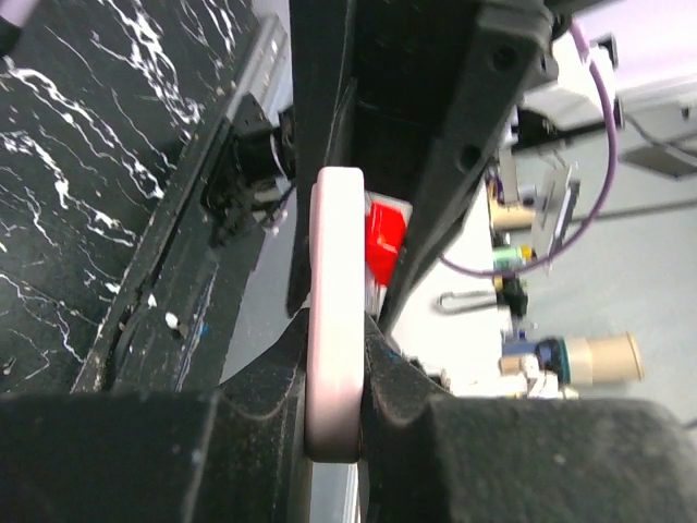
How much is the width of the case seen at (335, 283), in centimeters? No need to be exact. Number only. 1
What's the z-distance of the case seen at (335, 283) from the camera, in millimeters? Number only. 95
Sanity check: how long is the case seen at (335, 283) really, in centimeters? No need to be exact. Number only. 7
